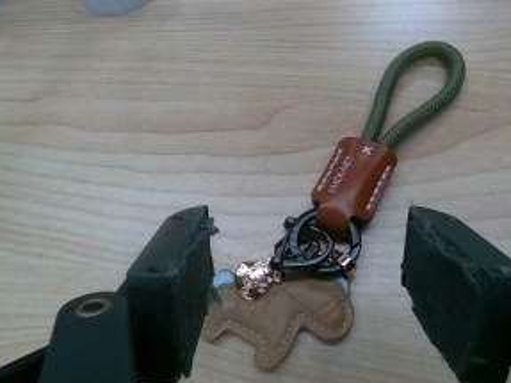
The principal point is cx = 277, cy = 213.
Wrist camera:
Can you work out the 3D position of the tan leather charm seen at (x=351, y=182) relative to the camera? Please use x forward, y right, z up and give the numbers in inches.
(5.9, 1.1, 0.5)
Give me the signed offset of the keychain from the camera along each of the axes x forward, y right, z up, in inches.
(5.7, 0.1, -1.1)
